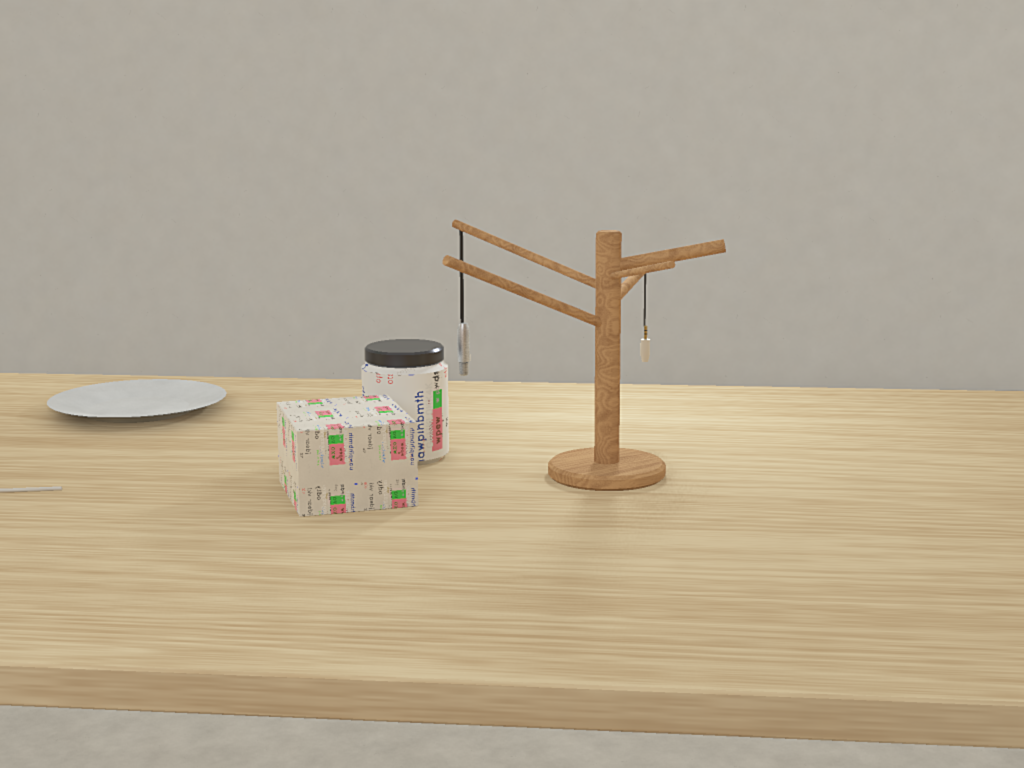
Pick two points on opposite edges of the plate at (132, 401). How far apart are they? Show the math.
Actual span ≈ 18.6 cm
Endpoints: (49, 406), (224, 396)
Span in pixels = √((224 − 49)² + (406 − 396)²) = 175 px
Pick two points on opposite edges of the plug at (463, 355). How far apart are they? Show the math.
Actual span ≈ 5.1 cm
Endpoints: (463, 323), (463, 375)
Span in pixels = 375 − 323 = 52 px
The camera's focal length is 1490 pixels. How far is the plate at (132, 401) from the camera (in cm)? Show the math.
Depth = focal length × actual span / span in pixels = 1490 × 18.6 / 175 = 158.4 cm
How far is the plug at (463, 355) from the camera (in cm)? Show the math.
Depth = focal length × actual span / span in pixels = 1490 × 5.1 / 52 = 146.1 cm
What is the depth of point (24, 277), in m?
5.08
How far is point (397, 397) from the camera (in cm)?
139.0
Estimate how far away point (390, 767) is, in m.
2.31
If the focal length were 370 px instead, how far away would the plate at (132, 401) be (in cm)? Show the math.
Depth = focal length × actual span / span in pixels = 370 × 18.6 / 175 = 39.3 cm
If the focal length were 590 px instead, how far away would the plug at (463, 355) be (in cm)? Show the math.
Depth = focal length × actual span / span in pixels = 590 × 5.1 / 52 = 57.9 cm
